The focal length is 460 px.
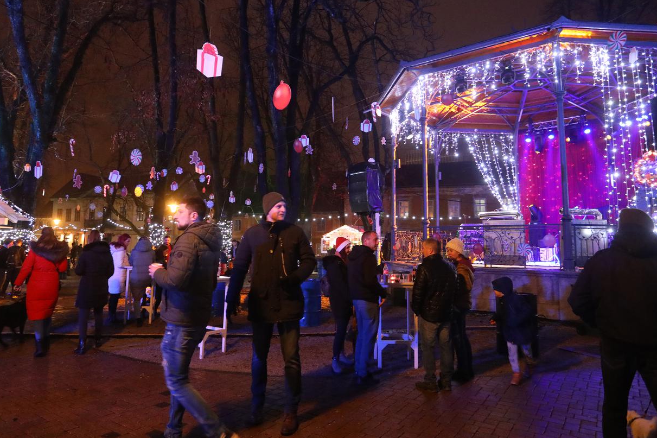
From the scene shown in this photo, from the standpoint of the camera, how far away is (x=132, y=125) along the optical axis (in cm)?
2226

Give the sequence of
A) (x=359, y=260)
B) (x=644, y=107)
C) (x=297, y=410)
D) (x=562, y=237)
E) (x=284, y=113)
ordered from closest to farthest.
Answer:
(x=297, y=410) → (x=359, y=260) → (x=562, y=237) → (x=644, y=107) → (x=284, y=113)

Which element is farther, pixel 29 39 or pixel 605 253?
pixel 29 39

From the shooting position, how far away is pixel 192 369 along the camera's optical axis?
6.10m

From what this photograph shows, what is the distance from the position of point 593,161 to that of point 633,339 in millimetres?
13593

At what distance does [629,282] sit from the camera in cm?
322

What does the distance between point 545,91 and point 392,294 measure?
788 cm

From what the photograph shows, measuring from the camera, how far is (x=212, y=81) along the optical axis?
65.6ft

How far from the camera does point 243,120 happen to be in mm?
21096

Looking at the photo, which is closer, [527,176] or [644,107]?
[644,107]

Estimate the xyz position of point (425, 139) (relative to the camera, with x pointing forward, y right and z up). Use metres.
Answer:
(13.30, 2.74, 2.28)

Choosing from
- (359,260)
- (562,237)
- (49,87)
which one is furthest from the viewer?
(49,87)

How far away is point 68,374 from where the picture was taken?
18.8 feet

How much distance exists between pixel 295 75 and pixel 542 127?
887 centimetres

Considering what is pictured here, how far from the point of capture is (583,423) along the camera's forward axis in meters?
4.56

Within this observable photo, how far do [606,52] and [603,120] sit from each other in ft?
13.9

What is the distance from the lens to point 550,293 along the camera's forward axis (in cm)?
987

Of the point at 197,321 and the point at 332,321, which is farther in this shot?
the point at 332,321

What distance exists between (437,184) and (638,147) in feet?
16.9

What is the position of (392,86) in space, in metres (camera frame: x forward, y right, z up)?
(13.10, 1.79, 3.77)

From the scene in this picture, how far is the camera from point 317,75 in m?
22.7

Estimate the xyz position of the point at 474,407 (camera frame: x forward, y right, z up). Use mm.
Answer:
(4888, 1491, -1944)

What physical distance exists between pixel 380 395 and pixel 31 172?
51.0 feet
